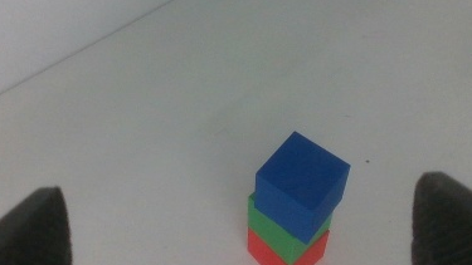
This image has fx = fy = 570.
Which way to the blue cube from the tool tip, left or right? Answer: right
